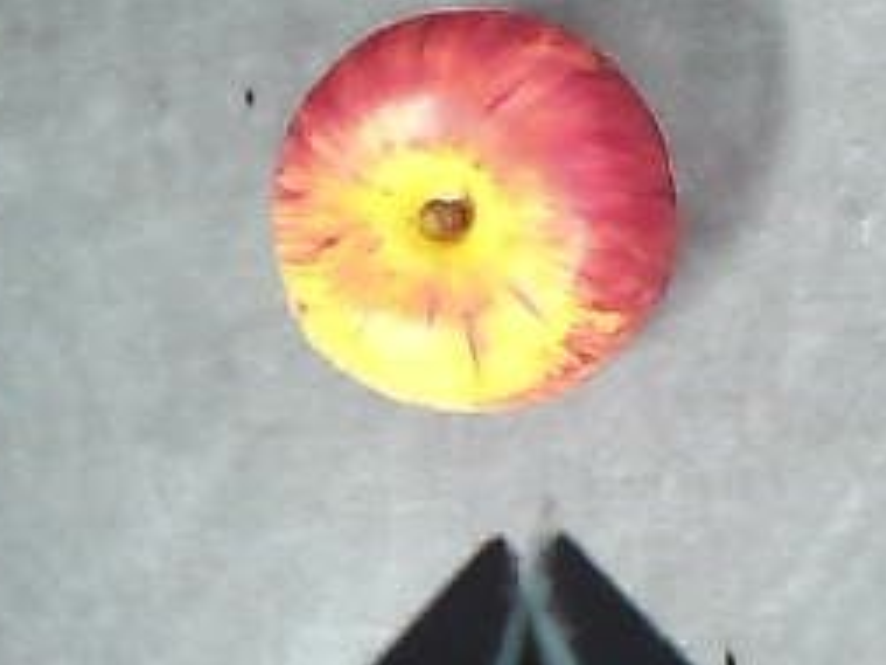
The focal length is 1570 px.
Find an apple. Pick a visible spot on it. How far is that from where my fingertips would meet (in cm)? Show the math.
Where the fingertips would meet: at (534, 576), depth ≈ 13.4 cm
Apple: at (474, 180), depth ≈ 27.2 cm
Ahead = object depth - fingertip depth = 27.2 - 13.4 = 13.8 cm
Right of the fingertips ≈ -1.1 cm
Down from the fingertips ≈ -4.2 cm
Total distance = √(ahead² + right² + down²) = √(13.8² + (-1.1)² + (-4.2)²) = 14.5 cm
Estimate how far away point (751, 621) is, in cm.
30.7
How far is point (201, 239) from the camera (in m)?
0.366
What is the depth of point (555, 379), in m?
0.276
